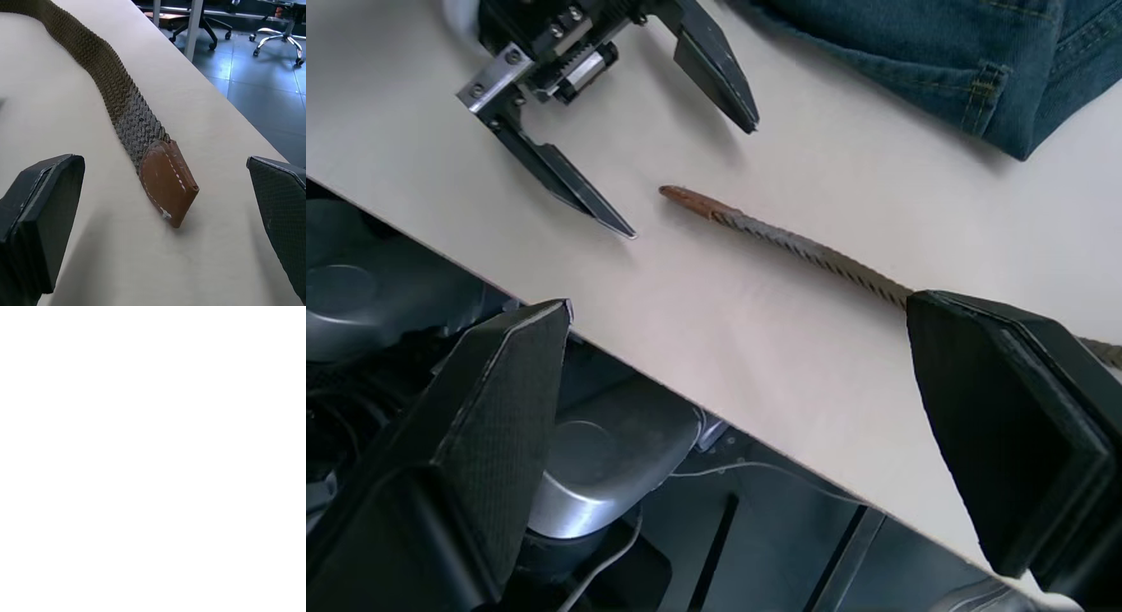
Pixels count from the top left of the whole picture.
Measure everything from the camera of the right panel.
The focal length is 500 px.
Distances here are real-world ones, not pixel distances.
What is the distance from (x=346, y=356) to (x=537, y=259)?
246mm

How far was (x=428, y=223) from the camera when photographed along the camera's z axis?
10.90 inches

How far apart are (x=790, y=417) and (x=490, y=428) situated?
19.5cm

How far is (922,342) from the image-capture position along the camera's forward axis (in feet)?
0.316

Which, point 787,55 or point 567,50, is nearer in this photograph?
point 567,50

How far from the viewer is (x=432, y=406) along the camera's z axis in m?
0.061

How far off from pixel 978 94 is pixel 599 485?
333 mm

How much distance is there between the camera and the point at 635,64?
0.268 meters

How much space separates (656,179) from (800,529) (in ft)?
2.684

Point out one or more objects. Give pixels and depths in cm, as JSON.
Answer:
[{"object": "shorts", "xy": [967, 51], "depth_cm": 23.1}]

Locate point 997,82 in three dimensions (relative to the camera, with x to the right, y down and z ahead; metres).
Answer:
(0.133, -0.101, 0.228)

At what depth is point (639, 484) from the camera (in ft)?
1.249

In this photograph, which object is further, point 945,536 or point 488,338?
point 945,536

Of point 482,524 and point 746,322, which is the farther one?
point 746,322

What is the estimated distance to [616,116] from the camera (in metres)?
0.267

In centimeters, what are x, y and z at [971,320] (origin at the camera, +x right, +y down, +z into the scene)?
(4.0, 0.3, 7.7)

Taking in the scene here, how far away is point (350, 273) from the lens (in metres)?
0.419

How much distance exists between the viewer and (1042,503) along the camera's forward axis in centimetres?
6.2
